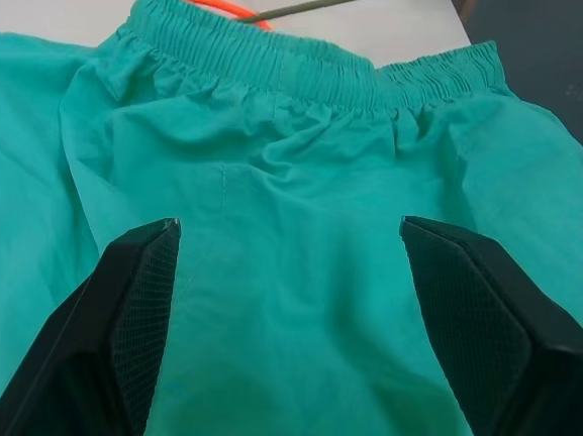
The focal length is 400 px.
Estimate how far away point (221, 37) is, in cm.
17.8
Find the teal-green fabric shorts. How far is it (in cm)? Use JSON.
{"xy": [290, 152], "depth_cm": 16.8}
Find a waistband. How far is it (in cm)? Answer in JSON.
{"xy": [310, 70], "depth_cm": 17.6}
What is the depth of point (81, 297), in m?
0.07
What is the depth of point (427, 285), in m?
0.09
